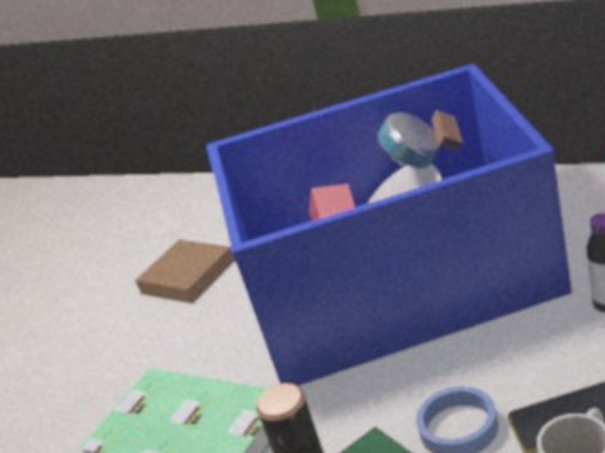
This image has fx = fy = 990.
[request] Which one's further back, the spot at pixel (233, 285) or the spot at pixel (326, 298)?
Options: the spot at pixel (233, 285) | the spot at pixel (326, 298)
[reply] the spot at pixel (233, 285)
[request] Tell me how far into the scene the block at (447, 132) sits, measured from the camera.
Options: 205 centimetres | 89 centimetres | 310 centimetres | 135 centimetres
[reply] 135 centimetres
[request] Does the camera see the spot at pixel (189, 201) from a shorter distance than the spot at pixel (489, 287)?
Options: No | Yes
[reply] No
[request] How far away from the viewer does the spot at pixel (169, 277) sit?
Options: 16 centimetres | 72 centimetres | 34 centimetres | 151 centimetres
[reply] 151 centimetres
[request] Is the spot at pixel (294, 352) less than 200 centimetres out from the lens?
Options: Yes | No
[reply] Yes
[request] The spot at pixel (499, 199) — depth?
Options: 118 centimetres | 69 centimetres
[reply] 118 centimetres
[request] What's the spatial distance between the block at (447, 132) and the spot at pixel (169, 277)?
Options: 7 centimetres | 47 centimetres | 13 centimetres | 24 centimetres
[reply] 47 centimetres
